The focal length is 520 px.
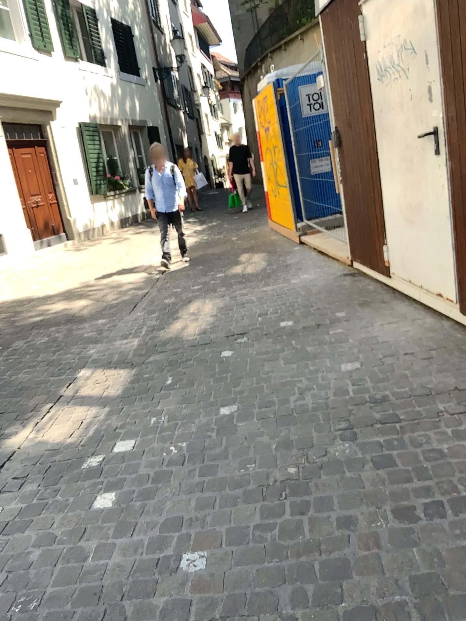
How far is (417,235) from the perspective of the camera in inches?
139

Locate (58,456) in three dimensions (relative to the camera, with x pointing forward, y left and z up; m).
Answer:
(2.72, 0.92, -0.77)

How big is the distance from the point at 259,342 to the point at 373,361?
0.94 metres

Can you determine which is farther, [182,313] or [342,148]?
[182,313]

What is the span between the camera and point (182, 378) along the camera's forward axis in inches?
135

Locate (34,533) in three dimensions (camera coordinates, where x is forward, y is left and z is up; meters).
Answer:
(2.15, 0.82, -0.93)

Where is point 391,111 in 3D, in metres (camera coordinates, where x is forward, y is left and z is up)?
(3.52, -1.06, 1.33)

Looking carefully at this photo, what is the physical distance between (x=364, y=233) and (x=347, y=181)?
47cm

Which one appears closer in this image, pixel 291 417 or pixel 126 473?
pixel 126 473

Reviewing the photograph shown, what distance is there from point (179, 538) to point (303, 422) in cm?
89

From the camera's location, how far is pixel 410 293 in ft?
12.8

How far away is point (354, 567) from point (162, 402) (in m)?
1.68

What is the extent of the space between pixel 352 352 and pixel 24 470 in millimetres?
2019

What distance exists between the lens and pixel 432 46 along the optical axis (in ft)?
9.35

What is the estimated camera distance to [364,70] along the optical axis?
3900 millimetres

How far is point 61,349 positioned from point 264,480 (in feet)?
9.29

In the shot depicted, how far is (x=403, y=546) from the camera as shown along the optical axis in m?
1.72

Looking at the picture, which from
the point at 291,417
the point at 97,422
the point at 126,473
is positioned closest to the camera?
the point at 126,473

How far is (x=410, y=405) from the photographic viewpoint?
8.40 ft

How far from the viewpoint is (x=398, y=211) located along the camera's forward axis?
377cm

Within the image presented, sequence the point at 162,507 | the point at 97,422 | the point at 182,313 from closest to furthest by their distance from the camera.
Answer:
the point at 162,507
the point at 97,422
the point at 182,313

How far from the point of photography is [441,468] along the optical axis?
2057mm

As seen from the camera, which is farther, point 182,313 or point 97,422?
point 182,313
